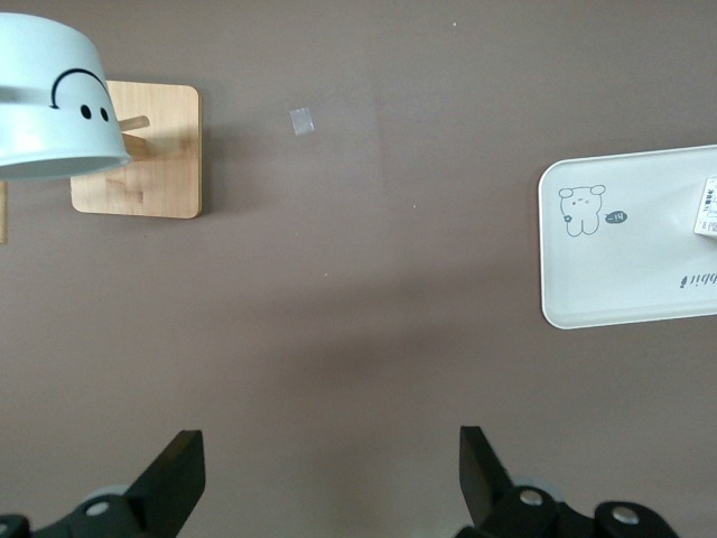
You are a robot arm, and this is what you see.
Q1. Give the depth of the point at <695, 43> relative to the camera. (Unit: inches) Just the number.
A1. 20.4

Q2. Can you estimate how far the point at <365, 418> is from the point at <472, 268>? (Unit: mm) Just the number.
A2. 252

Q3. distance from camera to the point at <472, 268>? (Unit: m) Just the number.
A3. 0.566

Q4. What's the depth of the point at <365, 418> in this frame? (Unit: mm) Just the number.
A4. 601

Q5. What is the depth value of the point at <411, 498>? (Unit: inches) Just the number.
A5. 24.5

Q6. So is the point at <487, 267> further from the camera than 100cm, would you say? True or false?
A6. false

